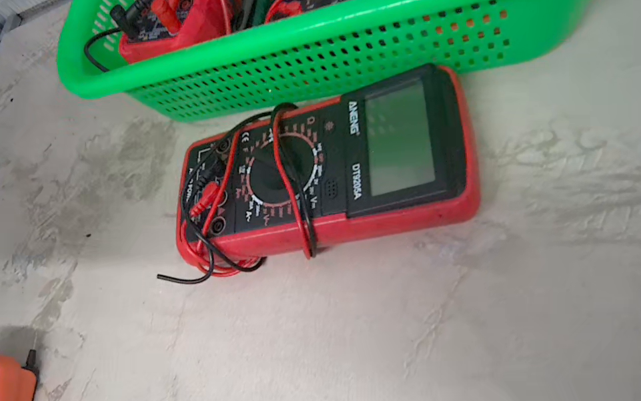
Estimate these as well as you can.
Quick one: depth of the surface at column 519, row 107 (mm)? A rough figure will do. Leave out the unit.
281
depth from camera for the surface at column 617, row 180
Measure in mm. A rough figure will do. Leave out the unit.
243
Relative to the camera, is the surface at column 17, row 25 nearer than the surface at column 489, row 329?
No
